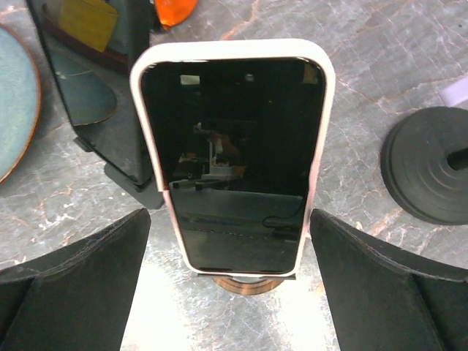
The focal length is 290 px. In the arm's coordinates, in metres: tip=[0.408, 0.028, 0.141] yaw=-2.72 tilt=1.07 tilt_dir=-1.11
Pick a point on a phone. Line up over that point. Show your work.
Phone: pixel (235, 112)
Where the gripper would land: (229, 216)
Error right in the image ≈ 0.006 m
Error up in the image ≈ 0.037 m
Image right, in the arm's axes = (cos(yaw), sin(yaw)) = (cos(-2.72), sin(-2.72)) = (-0.912, -0.409)
Image up, in the arm's axes = (-sin(yaw), cos(yaw)) = (0.409, -0.912)
Move = error right × image right + error up × image up = 0.006 × (-0.912, -0.409) + 0.037 × (0.409, -0.912) = (0.010, -0.036) m
Goal = tip + move = (0.408, 0.028) + (0.010, -0.036) = (0.418, -0.008) m
Length of the move = √(0.010² + (-0.036)²) = 0.037 m
Lined up to begin with (within 0.02 m)? 0.037 ≥ 0.02, so no
